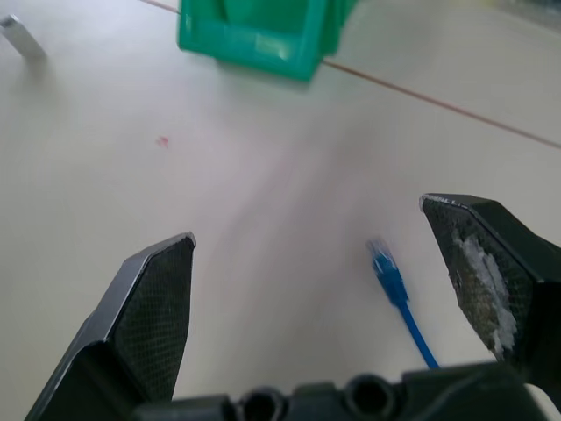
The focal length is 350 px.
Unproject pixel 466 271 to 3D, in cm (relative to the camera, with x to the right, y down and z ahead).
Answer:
(4.4, 1.4, 7.9)

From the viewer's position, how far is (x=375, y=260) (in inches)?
8.32

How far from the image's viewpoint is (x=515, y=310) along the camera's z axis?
0.206 feet

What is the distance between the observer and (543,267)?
5.9cm

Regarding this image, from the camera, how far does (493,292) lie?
69 millimetres

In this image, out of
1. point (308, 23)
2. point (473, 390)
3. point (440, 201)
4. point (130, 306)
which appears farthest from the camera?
point (308, 23)

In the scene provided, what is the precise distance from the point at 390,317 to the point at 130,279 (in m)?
0.170

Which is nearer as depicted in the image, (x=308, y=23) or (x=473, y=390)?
(x=473, y=390)

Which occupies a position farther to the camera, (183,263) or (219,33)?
(219,33)

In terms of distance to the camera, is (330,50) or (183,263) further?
(330,50)

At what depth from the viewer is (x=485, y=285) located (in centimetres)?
7.2

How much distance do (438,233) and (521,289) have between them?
3.4 cm

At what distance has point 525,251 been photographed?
62 millimetres

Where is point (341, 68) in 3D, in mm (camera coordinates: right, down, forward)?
(54, -117, 286)

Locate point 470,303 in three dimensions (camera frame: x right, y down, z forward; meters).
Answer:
(0.045, 0.021, 0.079)

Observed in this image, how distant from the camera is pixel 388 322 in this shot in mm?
201

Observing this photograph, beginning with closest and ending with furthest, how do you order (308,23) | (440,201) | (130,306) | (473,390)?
1. (473,390)
2. (130,306)
3. (440,201)
4. (308,23)

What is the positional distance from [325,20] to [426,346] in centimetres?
22.1

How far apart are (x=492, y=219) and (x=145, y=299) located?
7.4 centimetres

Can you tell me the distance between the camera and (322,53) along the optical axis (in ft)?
0.855

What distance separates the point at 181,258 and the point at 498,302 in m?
0.075

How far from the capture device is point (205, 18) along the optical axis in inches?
10.78
